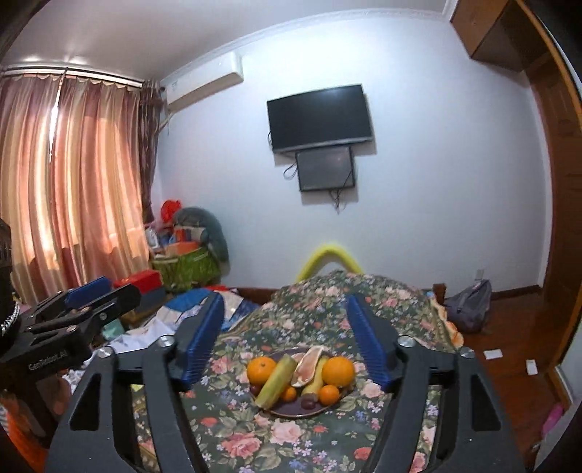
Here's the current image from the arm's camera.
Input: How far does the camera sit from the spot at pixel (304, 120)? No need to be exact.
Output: About 142 centimeters from the camera.
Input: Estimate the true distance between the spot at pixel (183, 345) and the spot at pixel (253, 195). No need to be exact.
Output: Looks like 175 centimeters.
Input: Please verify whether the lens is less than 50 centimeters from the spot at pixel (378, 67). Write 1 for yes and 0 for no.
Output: 0
